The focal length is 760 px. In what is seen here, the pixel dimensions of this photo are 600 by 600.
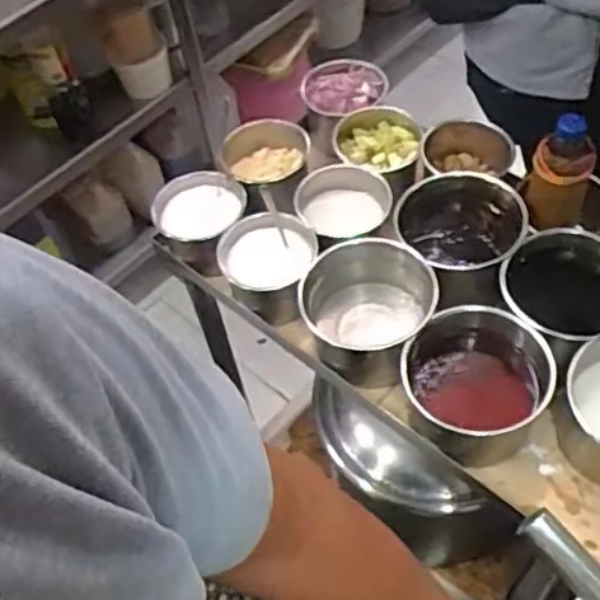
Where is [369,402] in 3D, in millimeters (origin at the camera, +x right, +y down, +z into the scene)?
(79, 117, 858)

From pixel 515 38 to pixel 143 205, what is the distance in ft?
3.466

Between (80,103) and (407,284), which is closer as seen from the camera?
(407,284)

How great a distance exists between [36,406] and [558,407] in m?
0.709

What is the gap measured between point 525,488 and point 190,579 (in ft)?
1.973

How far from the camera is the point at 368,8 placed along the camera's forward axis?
2268 mm

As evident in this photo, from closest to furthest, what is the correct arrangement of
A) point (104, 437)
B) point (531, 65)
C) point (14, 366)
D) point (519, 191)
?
1. point (14, 366)
2. point (104, 437)
3. point (519, 191)
4. point (531, 65)

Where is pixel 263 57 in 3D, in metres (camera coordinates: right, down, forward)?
(-0.092, -0.618, 1.972)

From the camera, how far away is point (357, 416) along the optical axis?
1.303 m

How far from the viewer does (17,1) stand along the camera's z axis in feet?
4.480

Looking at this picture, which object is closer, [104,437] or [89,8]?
[104,437]

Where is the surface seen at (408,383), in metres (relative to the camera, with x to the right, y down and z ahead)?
(0.119, 0.091, 0.826)

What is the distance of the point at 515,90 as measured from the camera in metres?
1.098

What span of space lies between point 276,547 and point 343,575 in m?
0.042

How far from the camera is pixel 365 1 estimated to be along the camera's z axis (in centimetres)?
224.8

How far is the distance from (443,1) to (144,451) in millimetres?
933

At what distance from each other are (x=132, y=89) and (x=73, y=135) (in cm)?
16.1

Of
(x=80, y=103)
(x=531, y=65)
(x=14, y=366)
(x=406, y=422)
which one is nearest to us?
(x=14, y=366)

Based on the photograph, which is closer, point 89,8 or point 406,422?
point 406,422

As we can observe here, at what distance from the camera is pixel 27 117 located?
159.9cm

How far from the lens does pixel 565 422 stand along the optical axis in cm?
82.1

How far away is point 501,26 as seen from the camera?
3.383 ft

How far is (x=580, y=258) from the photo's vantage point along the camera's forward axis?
0.888 metres
